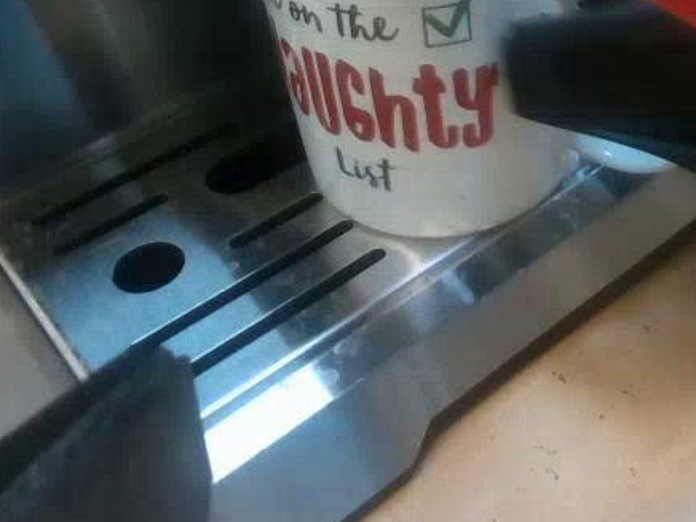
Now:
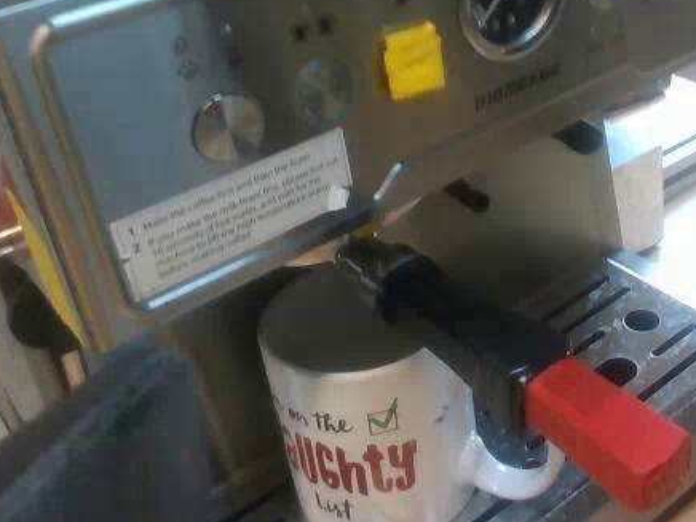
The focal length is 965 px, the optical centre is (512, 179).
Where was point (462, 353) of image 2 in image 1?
out of view
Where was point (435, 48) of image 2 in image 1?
out of view
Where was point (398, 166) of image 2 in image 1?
out of view
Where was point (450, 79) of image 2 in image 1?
out of view
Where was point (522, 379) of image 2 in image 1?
out of view
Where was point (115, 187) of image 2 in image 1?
out of view
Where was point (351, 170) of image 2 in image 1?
out of view
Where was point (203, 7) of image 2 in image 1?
out of view
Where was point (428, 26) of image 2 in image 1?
out of view
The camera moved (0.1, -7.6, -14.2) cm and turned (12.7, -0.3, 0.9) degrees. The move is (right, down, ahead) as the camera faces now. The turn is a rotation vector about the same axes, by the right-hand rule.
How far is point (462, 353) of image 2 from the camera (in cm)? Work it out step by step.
Same point in image 1: out of view, so can't triangulate
Estimated depth ≈ 29.5 cm
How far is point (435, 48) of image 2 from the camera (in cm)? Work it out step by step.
Same point in image 1: out of view, so can't triangulate
Estimated depth ≈ 29.7 cm
